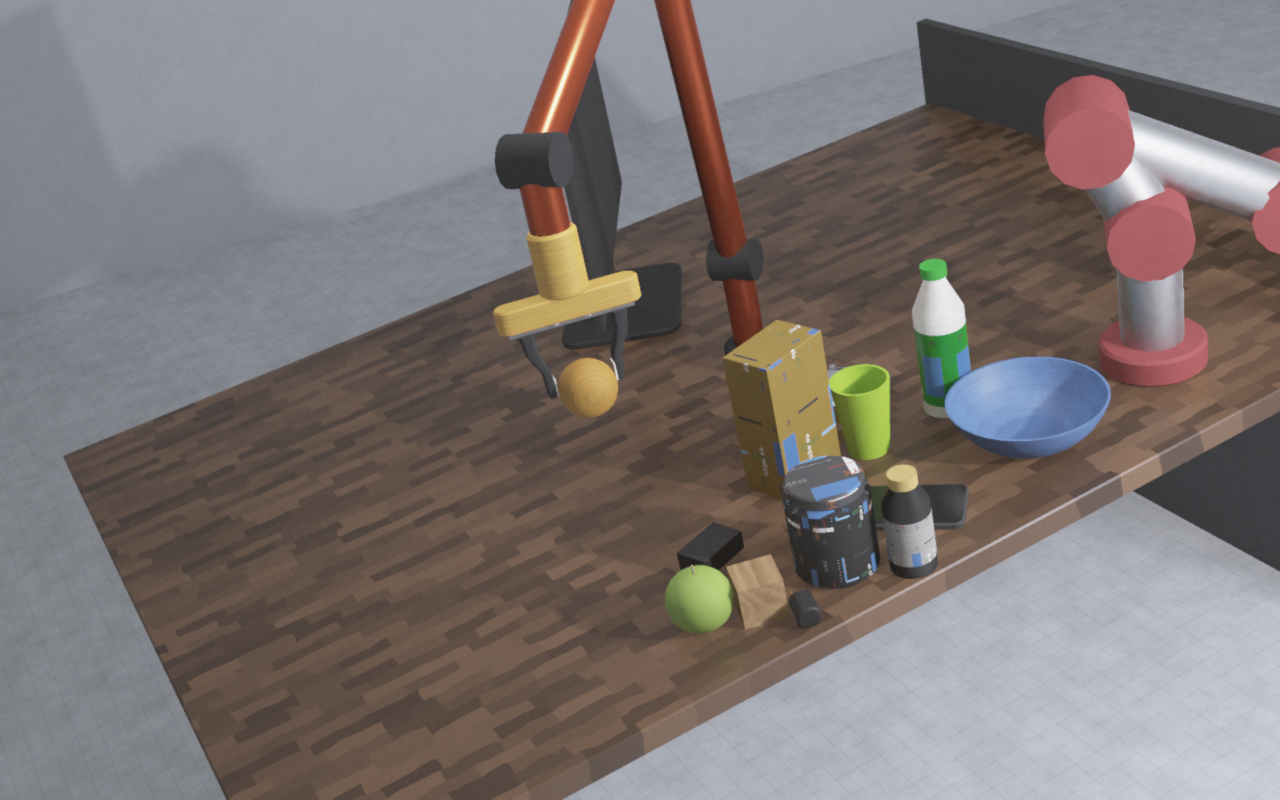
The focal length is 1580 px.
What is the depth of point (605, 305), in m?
1.57
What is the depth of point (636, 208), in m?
4.19
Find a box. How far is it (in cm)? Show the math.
Location: (780, 403)
Edges: (734, 417), (831, 401)
Span in pixels = √((831 − 734)² + (417 − 401)²) = 98 px
Actual span ≈ 11.3 cm
Depth = focal length × actual span / span in pixels = 1580 × 11.3 / 98 = 182.2 cm
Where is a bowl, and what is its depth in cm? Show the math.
Location: (1028, 405)
Edges: (945, 408), (1106, 408)
Span in pixels = 1106 − 945 = 161 px
Actual span ≈ 17.7 cm
Depth = focal length × actual span / span in pixels = 1580 × 17.7 / 161 = 173.7 cm
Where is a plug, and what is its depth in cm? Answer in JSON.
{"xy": [805, 608], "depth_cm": 156.9}
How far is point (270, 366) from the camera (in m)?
3.79
